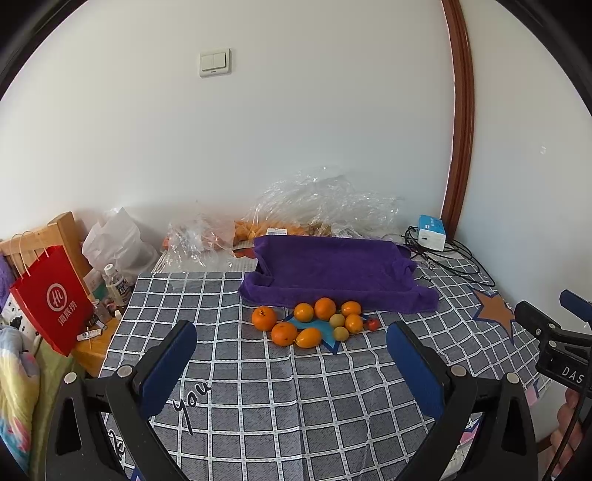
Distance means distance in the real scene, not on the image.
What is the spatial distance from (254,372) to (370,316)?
0.750 feet

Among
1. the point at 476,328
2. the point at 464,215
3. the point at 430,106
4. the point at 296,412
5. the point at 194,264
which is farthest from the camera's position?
the point at 464,215

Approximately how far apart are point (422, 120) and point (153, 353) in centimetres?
82.8

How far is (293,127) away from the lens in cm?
55.8

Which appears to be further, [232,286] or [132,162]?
[132,162]

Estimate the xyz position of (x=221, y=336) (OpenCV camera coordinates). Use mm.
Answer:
(-117, 131, 347)

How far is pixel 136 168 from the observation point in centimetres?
55.5

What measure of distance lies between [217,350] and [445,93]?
97.0 cm

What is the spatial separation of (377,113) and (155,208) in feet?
2.466

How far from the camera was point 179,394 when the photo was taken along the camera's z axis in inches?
9.78

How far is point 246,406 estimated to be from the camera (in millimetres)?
248

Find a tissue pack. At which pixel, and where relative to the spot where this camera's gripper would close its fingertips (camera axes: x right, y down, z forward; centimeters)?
(431, 231), offset (41.0, -10.9, 44.8)

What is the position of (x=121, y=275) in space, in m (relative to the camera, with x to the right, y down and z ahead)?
(-0.452, 0.049, 0.475)

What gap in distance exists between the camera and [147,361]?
0.226 feet

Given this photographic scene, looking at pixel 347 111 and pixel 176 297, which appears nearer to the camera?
pixel 176 297

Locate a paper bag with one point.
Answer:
(51, 296)

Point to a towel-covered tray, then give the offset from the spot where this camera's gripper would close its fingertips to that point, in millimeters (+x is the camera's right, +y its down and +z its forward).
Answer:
(333, 270), offset (91, -4, 374)

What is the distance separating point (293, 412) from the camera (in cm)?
24.3

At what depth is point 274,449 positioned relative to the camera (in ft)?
0.660

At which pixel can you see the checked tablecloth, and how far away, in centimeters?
(296, 388), 27.3 centimeters

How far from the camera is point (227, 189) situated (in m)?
0.631
